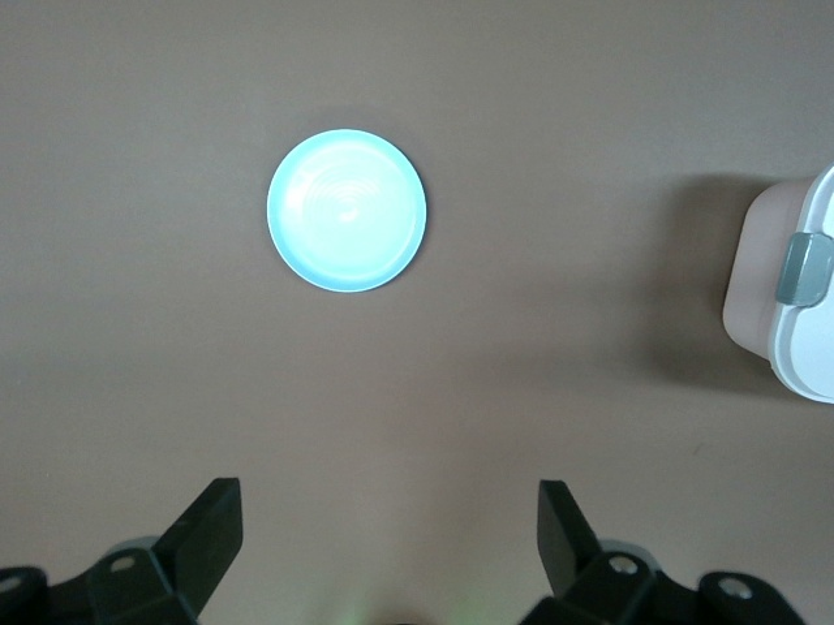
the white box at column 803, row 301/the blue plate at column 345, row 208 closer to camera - The white box.
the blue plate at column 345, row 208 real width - 18.6cm.
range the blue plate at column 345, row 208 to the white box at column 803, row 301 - 46.9cm.
